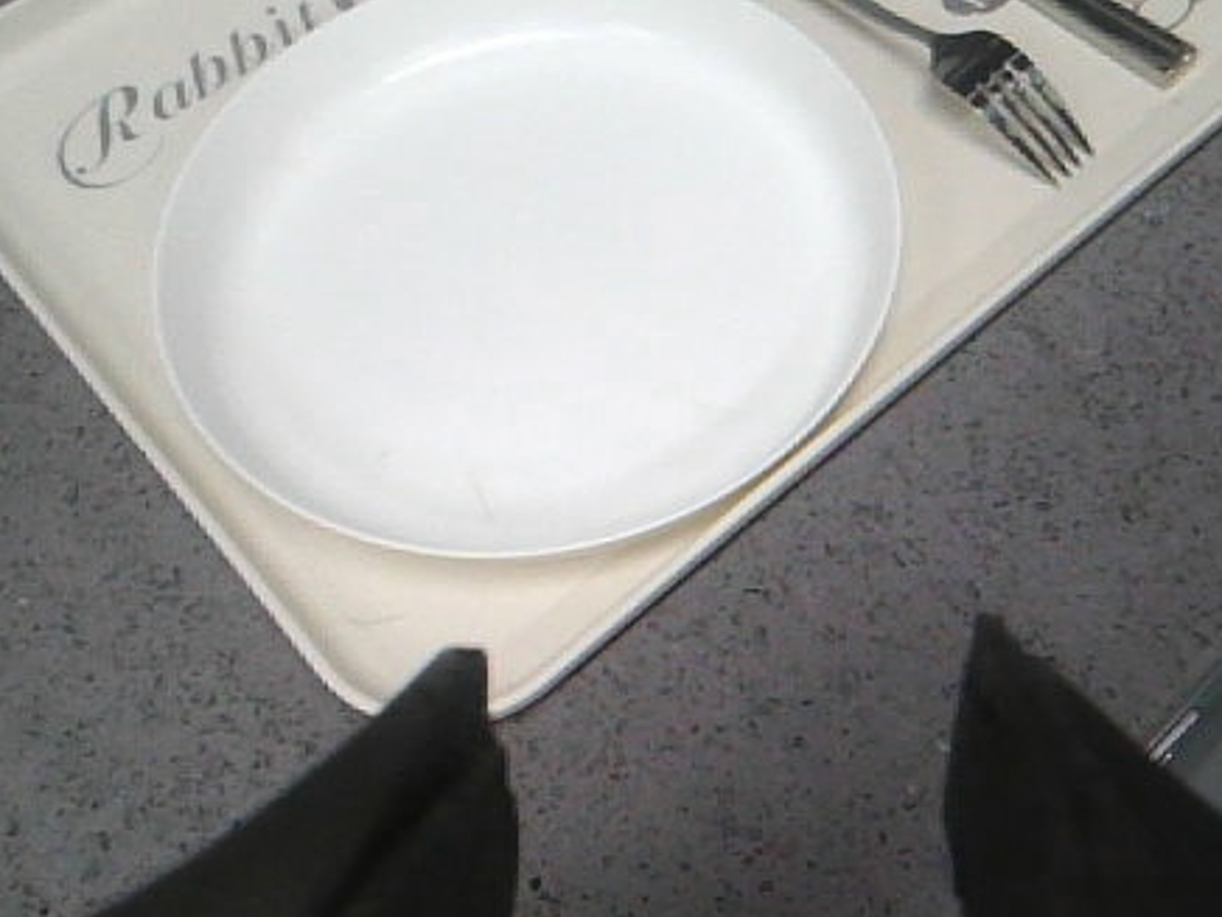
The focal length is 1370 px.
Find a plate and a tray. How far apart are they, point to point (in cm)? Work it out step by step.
Plate: at (525, 262), depth ≈ 35.5 cm
Tray: at (51, 121), depth ≈ 38.8 cm
Gap across the image ≈ 14.4 cm
Depth gap = 38.8 − 35.5 = 3.3 cm
Total distance = √(gap across the image² + depth gap²) = √(14.4² + 3.3²) = 14.8 cm
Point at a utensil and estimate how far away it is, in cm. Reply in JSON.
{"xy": [979, 65], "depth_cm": 36.3}
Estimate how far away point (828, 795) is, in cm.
28.7
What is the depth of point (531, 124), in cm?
37.7
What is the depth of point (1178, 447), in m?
0.325
